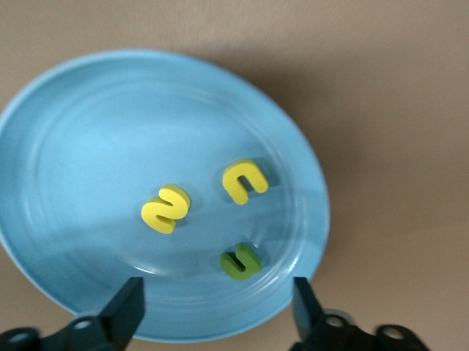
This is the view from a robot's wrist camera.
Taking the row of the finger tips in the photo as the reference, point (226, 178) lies above it.
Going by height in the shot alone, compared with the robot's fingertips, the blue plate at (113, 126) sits higher.
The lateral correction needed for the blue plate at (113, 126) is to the left.
